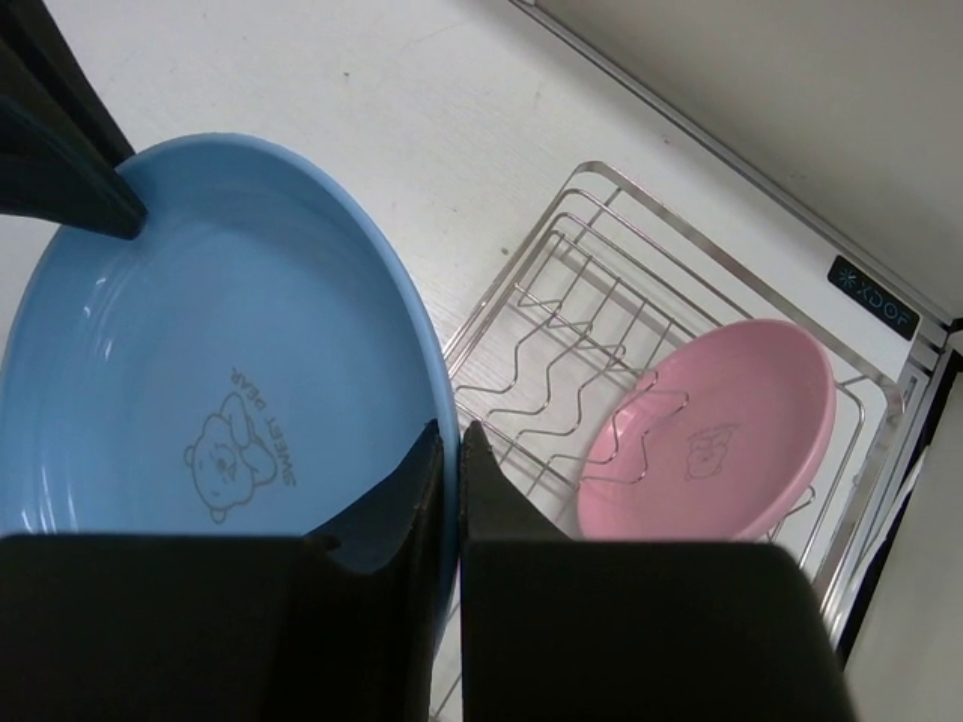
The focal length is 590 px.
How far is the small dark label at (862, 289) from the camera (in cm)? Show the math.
Actual size ~ 10.9 cm
Endpoints: (832, 266), (916, 330)
Size in pixels = sqrt((916 - 832)**2 + (330 - 266)**2) = 106 px
Distance from the camera = focal length * actual size / size in pixels = 590 * 10.9 / 106 = 60.7 cm
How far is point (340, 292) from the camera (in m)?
0.17
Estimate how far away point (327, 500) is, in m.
0.17
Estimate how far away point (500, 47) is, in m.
0.54
